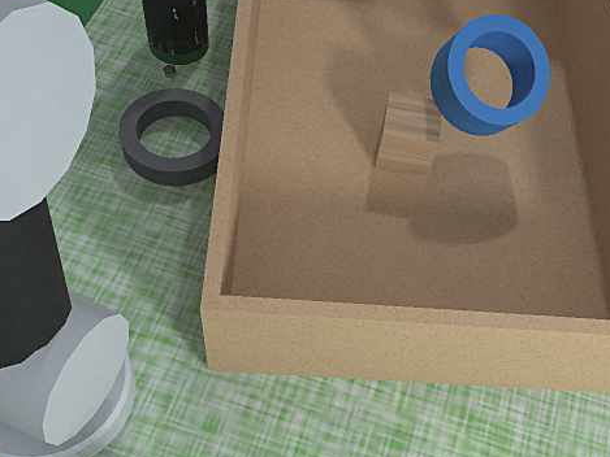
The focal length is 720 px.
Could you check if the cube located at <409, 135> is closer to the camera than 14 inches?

no

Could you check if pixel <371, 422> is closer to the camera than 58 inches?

yes

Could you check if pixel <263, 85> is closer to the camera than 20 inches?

no

